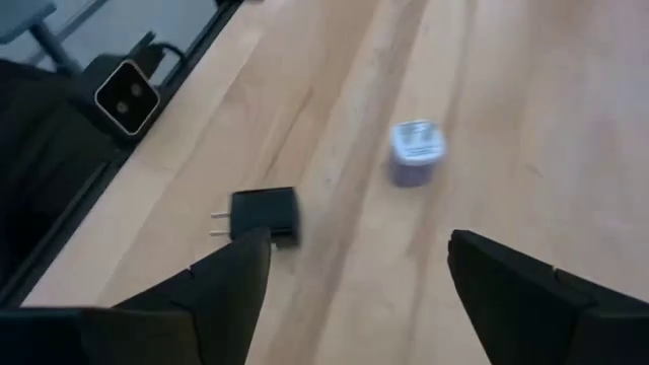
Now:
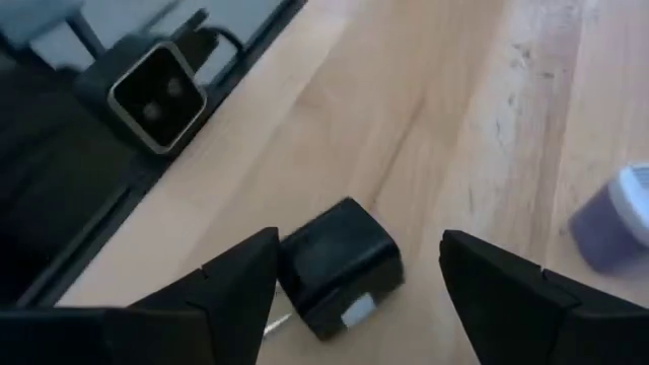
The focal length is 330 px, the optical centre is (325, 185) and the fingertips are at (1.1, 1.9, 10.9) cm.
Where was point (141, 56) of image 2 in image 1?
[114, 70]
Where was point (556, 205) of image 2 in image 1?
[381, 150]
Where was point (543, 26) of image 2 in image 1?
[393, 36]
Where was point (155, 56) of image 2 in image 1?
[122, 69]
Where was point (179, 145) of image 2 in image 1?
[142, 131]
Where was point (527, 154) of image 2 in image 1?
[370, 123]
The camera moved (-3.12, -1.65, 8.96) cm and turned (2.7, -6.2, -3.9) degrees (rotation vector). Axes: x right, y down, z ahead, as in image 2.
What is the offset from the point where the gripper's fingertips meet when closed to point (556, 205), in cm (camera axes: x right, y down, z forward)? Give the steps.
In image 1: (381, 150)
Lens distortion: small
Corrected for the turn = (381, 150) rotated by (-2.7, 6.2, 3.9) degrees = (420, 170)
Shift in x = 420 - 556 = -136 px
Pixels from centre = 420 - 325 = 95 px
Depth = (focal length * move right - pixels from centre * move ahead) / shift = (330 * (-3.12) - 95 * 8.96) / (-136) = (-1029.6 - 851.2) / (-136) = -1880.8 / (-136) = 13.8 cm
Right of the camera = (x - centre x) * depth / focal length = (556 - 325) * 13.8 / 330 = 9.7 cm
Down from the camera = (y - centre y) * depth / focal length = (205 - 185) * 13.8 / 330 = 0.8 cm
Offset = (right, down, depth) - fingertips = (9.7, 0.8, 13.8) - (1.1, 1.9, 10.9) = (8.6, -1.1, 2.9) cm
Between the fingers? no
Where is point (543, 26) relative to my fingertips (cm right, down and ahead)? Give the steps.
In image 1: (393, 36)
Lens distortion: small
Corrected for the turn = (393, 36) rotated by (-2.7, 6.2, 3.9) degrees = (439, 56)
Shift in x = 439 - 543 = -104 px
Pixels from centre = 439 - 325 = 114 px
Depth = (focal length * move right - pixels from centre * move ahead) / shift = (330 * (-3.12) - 114 * 8.96) / (-104) = (-1029.6 - 1021.44) / (-104) = -2051.04 / (-104) = 19.7 cm
Right of the camera ~ 13.2 cm
Down from the camera ~ -9.6 cm
Offset = (right, down, depth) - fingertips = (13.2, -9.6, 19.7) - (1.1, 1.9, 10.9) = (12.1, -11.5, 8.8) cm
Between the fingers? no
